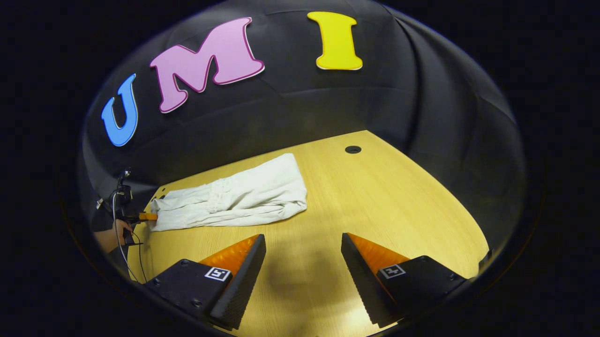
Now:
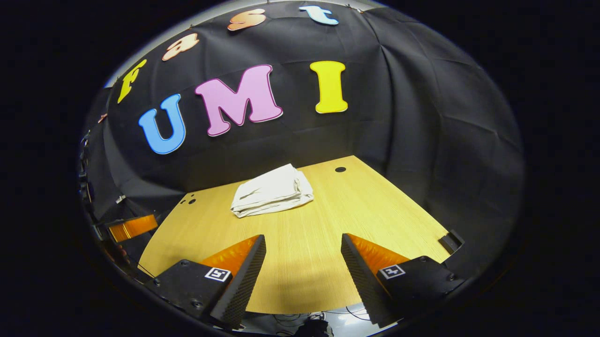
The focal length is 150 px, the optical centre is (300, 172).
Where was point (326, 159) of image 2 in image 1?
[330, 134]
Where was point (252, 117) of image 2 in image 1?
[217, 78]
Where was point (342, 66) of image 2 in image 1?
[352, 20]
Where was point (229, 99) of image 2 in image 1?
[187, 62]
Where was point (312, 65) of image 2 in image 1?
[311, 14]
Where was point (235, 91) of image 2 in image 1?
[196, 50]
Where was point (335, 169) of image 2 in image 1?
[346, 149]
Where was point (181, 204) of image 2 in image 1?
[152, 201]
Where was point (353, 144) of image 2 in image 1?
[368, 116]
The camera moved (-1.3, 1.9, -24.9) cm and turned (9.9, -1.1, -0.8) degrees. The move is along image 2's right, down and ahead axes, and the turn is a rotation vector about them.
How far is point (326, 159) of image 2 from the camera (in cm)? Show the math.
Same point in image 1: (330, 134)
Lens distortion: too large to triangulate
Depth ≈ 85.6 cm
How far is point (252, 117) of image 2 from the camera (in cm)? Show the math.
Same point in image 1: (217, 78)
Lens distortion: too large to triangulate
Depth ≈ 62.0 cm
